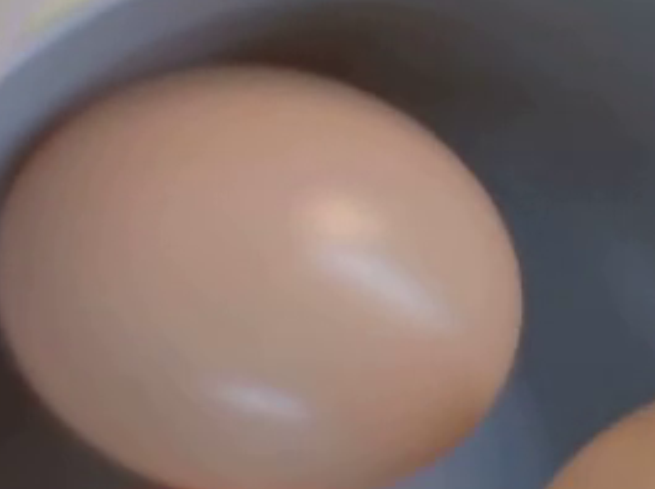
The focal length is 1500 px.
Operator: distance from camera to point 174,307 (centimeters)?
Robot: Point 174,307 sits about 14 cm away.
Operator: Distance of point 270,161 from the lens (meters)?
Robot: The camera is 0.14 m from point 270,161.
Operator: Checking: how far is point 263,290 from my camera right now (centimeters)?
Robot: I'd estimate 14 cm.
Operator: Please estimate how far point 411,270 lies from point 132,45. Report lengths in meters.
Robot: Around 0.03 m, point to point.
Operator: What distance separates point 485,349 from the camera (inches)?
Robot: I'd say 6 in.
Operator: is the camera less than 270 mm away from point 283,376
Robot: Yes.
